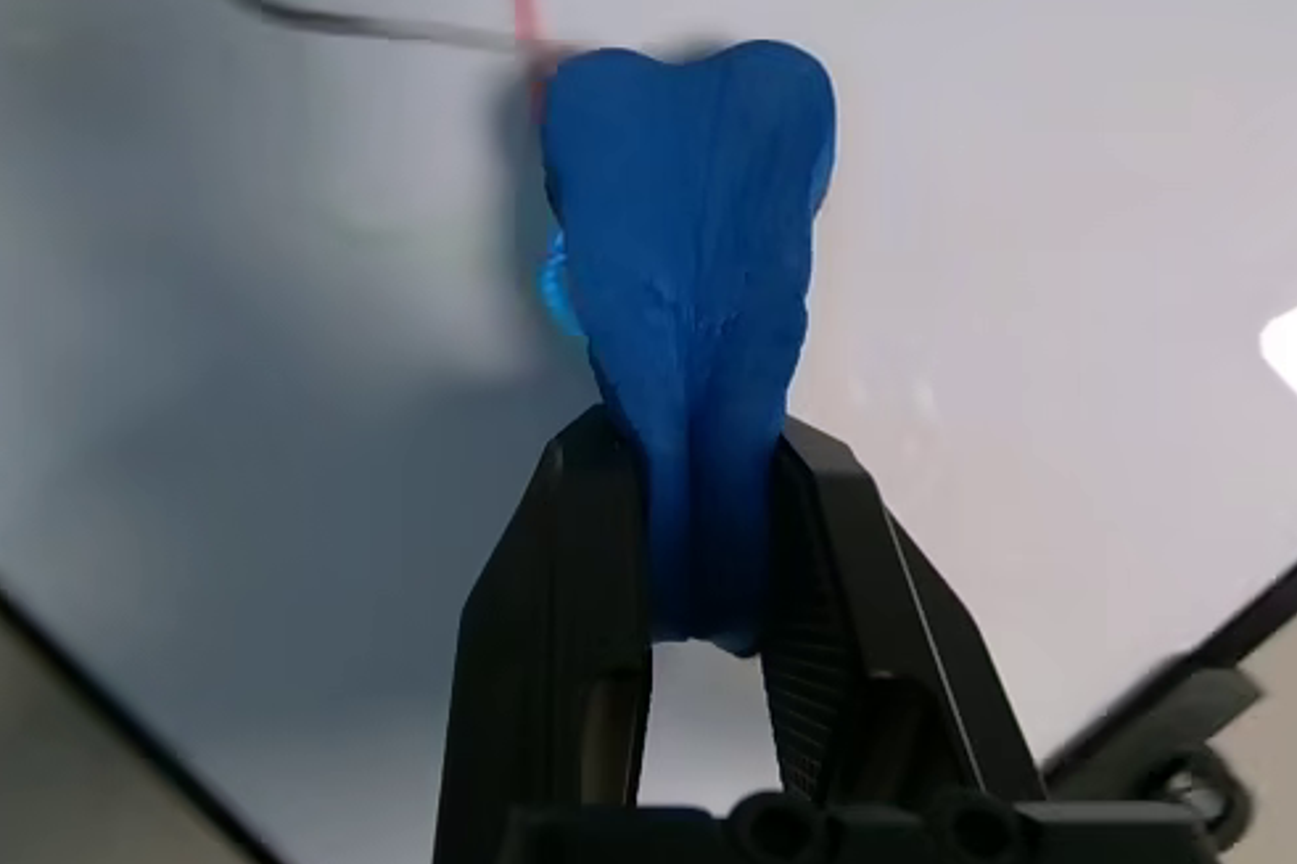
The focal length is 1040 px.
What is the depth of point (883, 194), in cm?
15.8
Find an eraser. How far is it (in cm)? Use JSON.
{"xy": [690, 244], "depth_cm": 11.7}
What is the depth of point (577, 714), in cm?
7.9
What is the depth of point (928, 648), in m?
0.087
